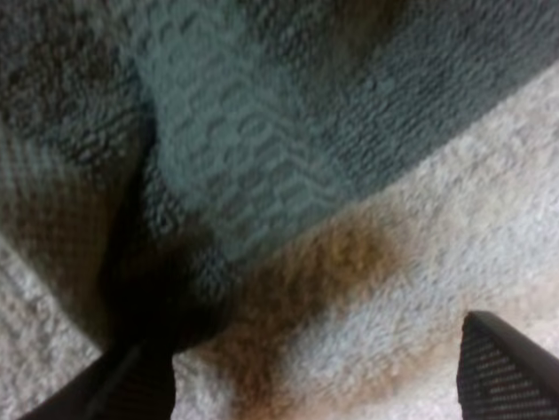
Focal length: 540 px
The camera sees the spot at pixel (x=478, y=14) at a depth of 4.8 inches.
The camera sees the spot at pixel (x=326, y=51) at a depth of 4.4 inches.
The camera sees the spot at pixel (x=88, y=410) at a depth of 2.7 inches.
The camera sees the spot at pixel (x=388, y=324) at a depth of 5.4 inches.
